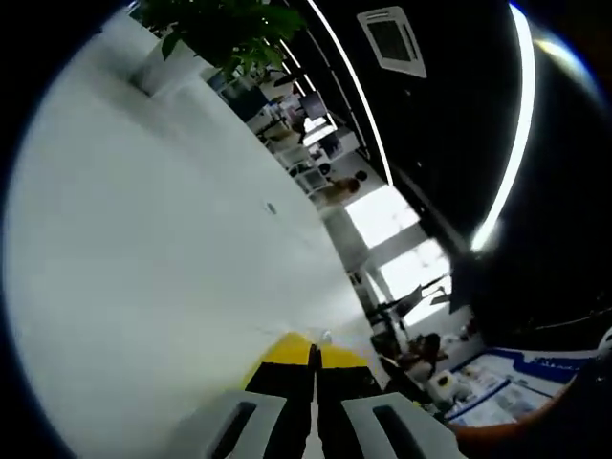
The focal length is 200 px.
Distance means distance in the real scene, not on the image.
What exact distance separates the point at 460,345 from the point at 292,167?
484.4 centimetres

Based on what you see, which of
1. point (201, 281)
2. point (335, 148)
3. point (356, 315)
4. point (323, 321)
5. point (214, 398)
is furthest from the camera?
point (335, 148)

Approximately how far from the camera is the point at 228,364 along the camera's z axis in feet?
0.577

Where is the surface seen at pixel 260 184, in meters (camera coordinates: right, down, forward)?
(-0.168, -0.200, 0.575)

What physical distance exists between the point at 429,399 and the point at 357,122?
18.756 feet

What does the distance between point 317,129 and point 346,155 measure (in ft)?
4.259

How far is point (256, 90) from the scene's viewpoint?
1.877 meters

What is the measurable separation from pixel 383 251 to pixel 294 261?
4.759 meters

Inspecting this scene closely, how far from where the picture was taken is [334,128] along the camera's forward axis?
18.217 ft

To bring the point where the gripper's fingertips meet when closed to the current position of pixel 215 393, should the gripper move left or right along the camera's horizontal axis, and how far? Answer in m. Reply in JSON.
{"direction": "left", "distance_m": 0.093}

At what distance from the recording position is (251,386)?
62mm

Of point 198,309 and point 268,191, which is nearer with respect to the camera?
point 198,309

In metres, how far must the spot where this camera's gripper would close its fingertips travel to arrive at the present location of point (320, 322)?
0.351

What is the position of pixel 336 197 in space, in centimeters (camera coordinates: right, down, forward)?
(33.5, -89.2, 333.5)

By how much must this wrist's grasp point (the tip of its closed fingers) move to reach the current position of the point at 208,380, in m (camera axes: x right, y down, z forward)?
(-0.099, 0.072, 0.019)

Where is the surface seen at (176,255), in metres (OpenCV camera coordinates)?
(-0.156, 0.006, 0.188)

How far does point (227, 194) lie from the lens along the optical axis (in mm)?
362

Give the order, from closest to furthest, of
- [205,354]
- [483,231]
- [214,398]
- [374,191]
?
1. [214,398]
2. [205,354]
3. [483,231]
4. [374,191]

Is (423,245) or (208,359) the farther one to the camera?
(423,245)

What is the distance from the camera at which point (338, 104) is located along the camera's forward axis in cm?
487.6

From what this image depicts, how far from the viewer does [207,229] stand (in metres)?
0.263

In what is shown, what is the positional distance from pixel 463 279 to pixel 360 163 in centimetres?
577.2

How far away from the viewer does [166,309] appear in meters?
0.146

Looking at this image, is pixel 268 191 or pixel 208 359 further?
pixel 268 191

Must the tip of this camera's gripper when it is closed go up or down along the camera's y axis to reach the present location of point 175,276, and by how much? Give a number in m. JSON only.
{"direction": "up", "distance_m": 0.023}

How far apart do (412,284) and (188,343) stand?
16.342 feet

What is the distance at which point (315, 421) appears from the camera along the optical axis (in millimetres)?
225
